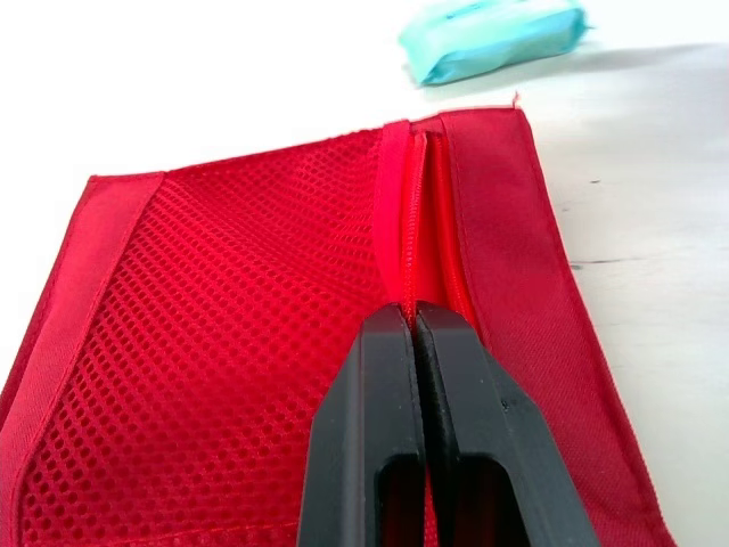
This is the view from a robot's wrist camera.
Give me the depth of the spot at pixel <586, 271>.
148 mm

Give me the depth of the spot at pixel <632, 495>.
96 mm

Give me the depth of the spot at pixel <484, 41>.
223 mm

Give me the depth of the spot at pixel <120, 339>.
135 mm

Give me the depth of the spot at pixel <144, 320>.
138 mm

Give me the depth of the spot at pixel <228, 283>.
139 mm

